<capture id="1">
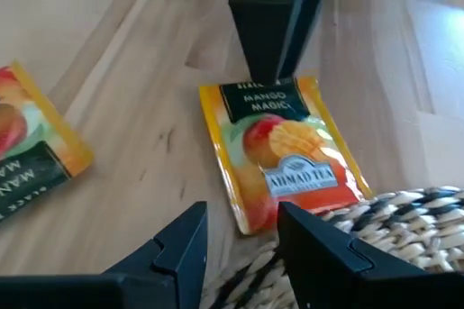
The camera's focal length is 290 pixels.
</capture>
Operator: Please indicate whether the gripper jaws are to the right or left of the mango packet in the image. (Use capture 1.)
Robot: right
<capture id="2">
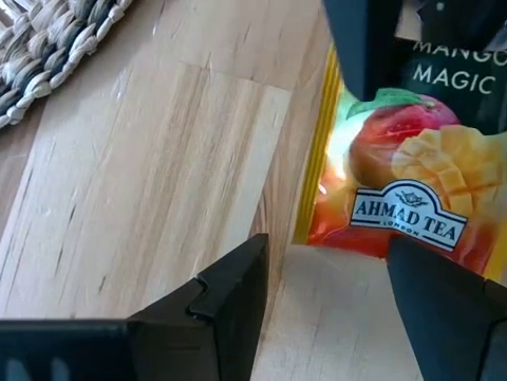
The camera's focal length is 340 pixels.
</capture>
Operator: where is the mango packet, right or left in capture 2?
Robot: right
